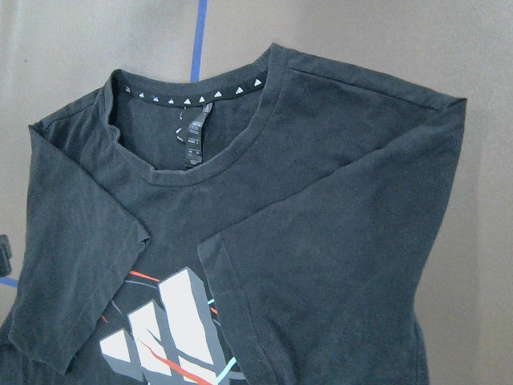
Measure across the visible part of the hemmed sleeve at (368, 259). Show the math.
Physical size: about 14.3 cm
Edges: (322, 178), (424, 359)
Size in pixels = sqrt((424 - 322)^2 + (359 - 178)^2) = 208 px
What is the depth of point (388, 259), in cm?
26.2
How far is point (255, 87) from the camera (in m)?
0.325
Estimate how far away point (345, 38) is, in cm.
29.5
